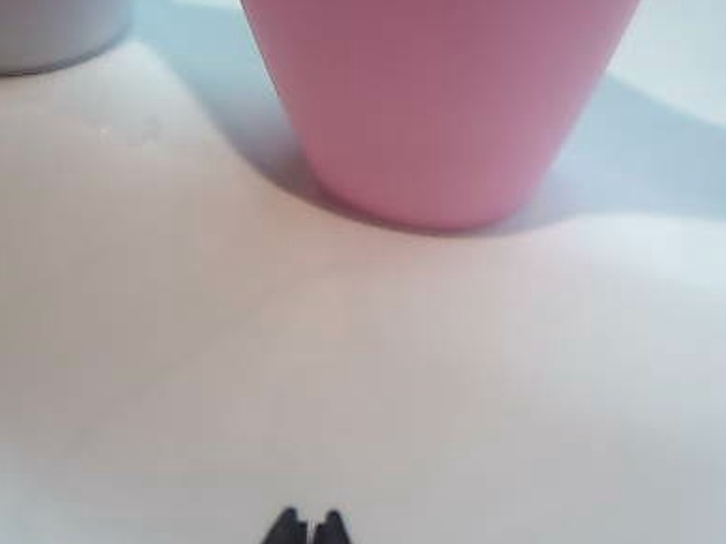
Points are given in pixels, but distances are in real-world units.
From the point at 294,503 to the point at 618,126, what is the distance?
0.620 ft

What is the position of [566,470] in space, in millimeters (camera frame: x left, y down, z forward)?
(-48, 47, 205)

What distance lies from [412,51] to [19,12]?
19.1 centimetres

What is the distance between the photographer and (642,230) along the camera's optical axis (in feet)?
0.879

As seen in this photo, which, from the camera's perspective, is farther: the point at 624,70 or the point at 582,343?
the point at 624,70

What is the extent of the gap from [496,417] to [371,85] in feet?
0.298

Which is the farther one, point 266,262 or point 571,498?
point 266,262

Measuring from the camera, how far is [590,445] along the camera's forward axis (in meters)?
0.210

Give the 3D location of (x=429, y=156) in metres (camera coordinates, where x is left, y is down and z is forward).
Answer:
(-0.019, -0.033, 0.239)

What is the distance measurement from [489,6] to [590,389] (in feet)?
0.333

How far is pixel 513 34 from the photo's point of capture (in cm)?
19.8

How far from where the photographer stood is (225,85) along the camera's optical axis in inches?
13.44

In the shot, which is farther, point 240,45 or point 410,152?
point 240,45

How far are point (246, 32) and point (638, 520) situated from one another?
26.6 centimetres

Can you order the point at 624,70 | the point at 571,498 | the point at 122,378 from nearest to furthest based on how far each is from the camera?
1. the point at 571,498
2. the point at 122,378
3. the point at 624,70

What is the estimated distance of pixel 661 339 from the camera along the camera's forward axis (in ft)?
0.769

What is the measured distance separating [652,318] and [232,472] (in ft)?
0.400

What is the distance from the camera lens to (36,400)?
22.7 cm

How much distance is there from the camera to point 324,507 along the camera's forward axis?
201 mm

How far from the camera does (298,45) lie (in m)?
0.217

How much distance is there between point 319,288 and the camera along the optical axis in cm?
25.4

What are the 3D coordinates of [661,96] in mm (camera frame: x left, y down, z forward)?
(-117, -69, 325)

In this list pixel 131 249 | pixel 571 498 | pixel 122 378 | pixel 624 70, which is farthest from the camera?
pixel 624 70
